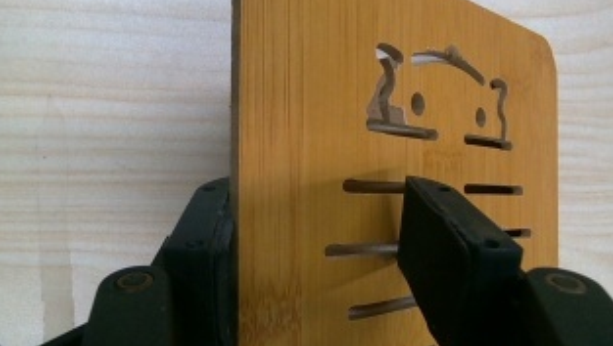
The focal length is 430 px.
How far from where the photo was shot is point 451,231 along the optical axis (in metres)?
0.08

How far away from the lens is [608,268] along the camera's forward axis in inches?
6.87

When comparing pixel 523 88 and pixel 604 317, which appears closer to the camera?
pixel 604 317

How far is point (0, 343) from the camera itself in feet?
0.42

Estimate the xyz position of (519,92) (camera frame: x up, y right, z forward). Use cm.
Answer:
(2.8, 7.3, 15.1)

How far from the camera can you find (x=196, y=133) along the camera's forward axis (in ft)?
0.47

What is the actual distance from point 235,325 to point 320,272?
0.02m

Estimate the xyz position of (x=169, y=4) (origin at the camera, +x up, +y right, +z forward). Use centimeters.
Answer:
(5.8, -4.7, 14.6)

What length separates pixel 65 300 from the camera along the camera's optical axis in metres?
0.13

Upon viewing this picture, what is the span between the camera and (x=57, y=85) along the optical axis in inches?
5.38

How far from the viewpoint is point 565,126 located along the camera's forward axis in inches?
6.87

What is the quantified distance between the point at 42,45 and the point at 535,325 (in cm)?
15.5

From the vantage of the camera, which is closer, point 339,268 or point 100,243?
point 339,268

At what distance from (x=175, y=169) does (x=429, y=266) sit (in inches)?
3.63

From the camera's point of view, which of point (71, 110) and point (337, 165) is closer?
point (337, 165)

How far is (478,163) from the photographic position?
0.13m

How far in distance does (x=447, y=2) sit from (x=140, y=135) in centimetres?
10.3

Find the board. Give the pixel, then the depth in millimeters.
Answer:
[312, 133], 90 millimeters
